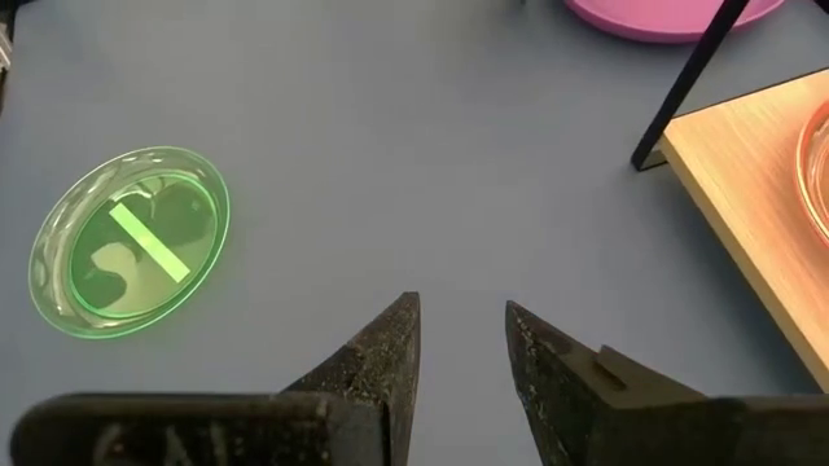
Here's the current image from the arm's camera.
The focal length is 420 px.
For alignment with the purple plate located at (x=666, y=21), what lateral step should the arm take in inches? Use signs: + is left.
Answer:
-7.7
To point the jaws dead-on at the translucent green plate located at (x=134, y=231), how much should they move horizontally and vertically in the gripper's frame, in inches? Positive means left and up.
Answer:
9.2, -2.2
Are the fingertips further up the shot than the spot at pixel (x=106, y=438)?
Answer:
yes
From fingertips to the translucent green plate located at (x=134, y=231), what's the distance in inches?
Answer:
12.7
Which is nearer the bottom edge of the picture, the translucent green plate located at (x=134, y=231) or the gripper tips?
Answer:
the gripper tips
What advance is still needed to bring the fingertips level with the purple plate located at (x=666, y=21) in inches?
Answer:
11.3
